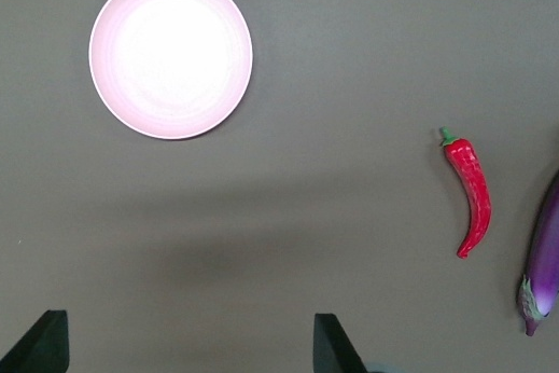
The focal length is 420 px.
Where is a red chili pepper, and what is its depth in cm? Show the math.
Position in the image: (471, 193)
Endpoints: (460, 138), (476, 245)
Size in pixels = √((476 − 460)² + (245 − 138)²) = 108 px
True size ≈ 14.3 cm
Depth = focal length × true size / size in pixels = 420 × 14.3 / 108 = 55.6 cm
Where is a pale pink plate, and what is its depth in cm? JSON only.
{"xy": [171, 55], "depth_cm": 51.6}
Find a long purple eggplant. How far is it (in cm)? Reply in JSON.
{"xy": [544, 266], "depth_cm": 52.9}
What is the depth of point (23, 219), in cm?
55.9
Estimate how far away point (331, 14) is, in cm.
51.3
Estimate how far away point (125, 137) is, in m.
0.54
